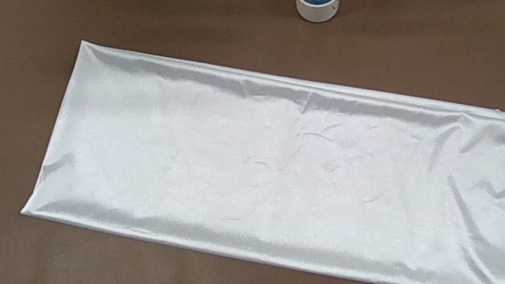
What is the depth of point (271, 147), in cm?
105.8
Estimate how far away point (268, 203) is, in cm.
102.3
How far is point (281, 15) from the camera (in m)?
1.159
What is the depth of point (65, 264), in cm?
100.3
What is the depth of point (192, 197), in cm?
103.3
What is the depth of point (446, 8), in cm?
115.4
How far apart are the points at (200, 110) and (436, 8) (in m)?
0.520
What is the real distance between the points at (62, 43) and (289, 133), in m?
0.504
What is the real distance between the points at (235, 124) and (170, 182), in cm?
15.9
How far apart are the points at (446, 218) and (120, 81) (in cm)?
67.0
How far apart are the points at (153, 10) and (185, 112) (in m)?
0.236
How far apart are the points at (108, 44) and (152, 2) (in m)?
0.127
